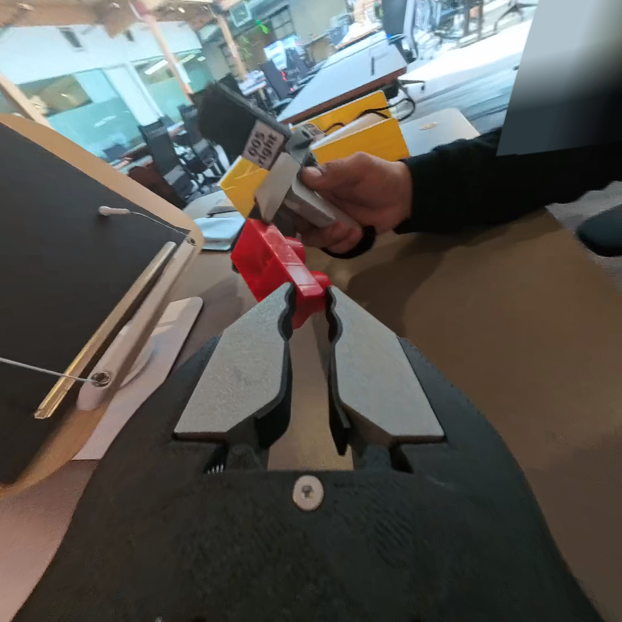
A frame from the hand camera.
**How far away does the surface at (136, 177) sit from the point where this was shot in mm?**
Approximately 2361 millimeters.

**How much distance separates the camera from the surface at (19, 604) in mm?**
It's roughly 194 millimeters from the lens.

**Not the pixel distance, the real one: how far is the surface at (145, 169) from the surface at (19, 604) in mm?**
Close to 2863 millimeters.

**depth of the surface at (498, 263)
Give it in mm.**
It's 252 millimeters away.

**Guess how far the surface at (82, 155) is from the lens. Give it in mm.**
It's about 313 millimeters away.

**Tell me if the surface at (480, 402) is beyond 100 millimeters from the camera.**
Yes

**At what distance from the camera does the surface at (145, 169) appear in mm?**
It's roughly 2309 millimeters from the lens.

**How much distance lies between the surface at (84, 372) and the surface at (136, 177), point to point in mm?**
Looks like 2870 millimeters.

